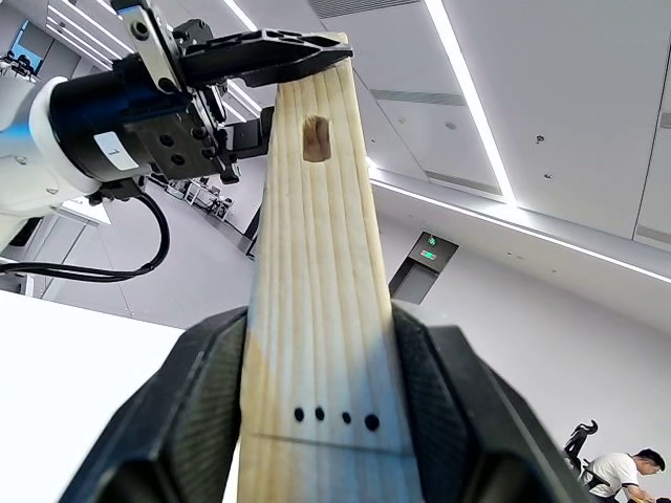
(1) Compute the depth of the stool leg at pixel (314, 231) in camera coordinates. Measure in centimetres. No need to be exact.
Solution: approx. 11 cm
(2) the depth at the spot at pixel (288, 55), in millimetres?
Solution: approx. 159 mm
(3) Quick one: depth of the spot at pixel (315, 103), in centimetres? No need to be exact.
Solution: approx. 14 cm
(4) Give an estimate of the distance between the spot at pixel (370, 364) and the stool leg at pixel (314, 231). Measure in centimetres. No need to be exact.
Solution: approx. 5 cm
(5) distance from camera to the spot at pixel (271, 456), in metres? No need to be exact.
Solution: approx. 0.07 m
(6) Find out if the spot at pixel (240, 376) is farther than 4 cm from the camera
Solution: yes
